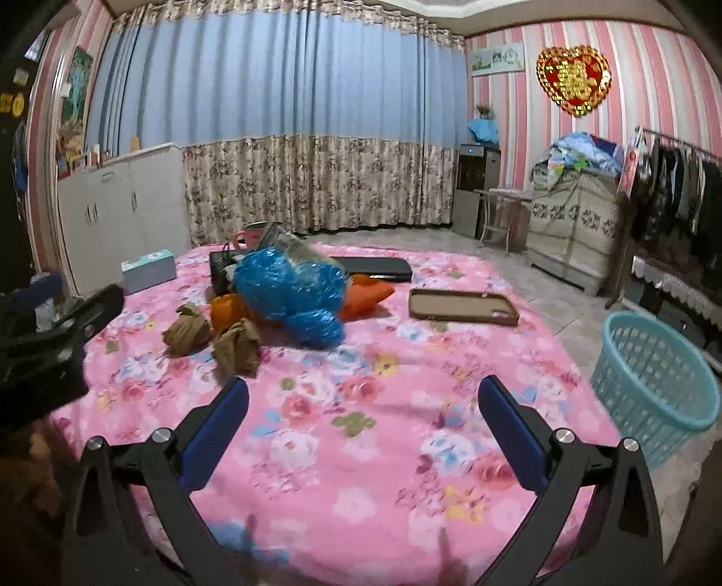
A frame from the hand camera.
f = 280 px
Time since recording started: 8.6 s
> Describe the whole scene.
A pink floral cloth covers a surface holding a pile of crumpled bags and other items, with a phone case lying nearby. Behind it are long blue and floral curtains, white cabinets and pink striped walls. A plastic basket and a rack of hanging clothes stand on the right.
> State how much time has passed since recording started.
8.6 seconds have passed since recording started.
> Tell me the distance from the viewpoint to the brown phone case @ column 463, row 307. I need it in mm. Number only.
356
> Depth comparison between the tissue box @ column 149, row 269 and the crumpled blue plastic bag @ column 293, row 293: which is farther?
tissue box
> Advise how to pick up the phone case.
Grip its raised edge gently.
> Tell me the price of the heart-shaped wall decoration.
Can't tell from the photo.
